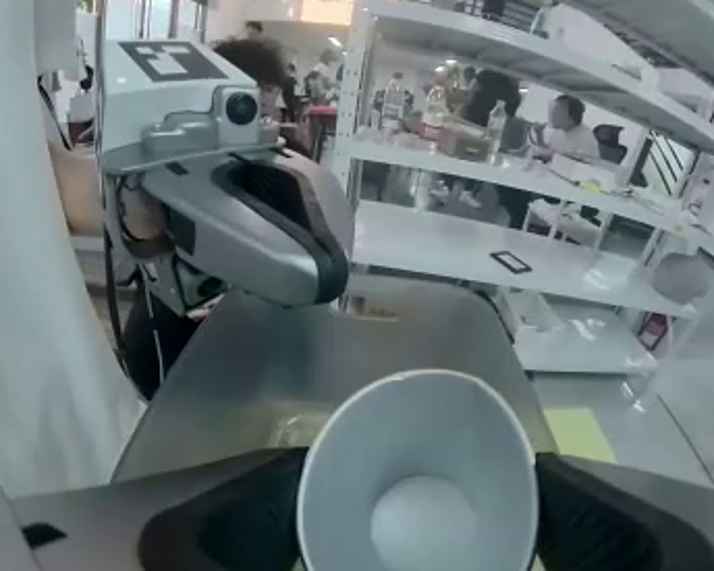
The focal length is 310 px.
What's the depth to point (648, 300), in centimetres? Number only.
114.0

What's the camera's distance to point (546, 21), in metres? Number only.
1.001

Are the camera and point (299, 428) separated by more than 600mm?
no

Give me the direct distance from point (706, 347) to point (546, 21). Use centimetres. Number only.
334.9

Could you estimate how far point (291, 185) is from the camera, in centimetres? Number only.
16.1

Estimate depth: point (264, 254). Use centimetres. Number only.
11.4

